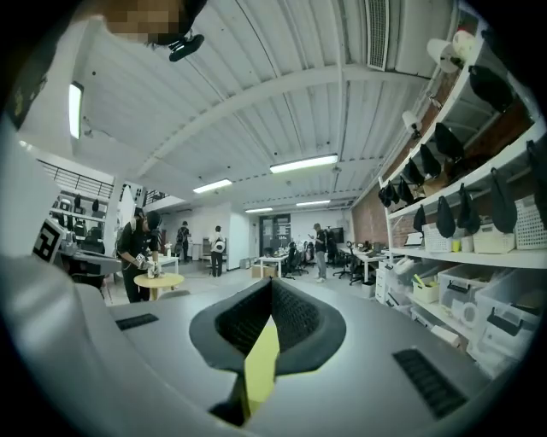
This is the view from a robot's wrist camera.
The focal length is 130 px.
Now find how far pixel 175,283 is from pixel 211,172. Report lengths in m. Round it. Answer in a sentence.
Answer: As the crow flies, pixel 211,172 to pixel 175,283 is 2.7 metres.
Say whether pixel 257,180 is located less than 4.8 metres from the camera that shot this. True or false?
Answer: true
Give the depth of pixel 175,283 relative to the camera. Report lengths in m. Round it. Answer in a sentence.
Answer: Measured from the camera, pixel 175,283 is 1.1 metres away.
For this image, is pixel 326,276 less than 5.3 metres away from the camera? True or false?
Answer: true
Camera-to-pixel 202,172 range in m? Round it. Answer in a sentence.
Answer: The camera sees pixel 202,172 at a depth of 2.9 metres.
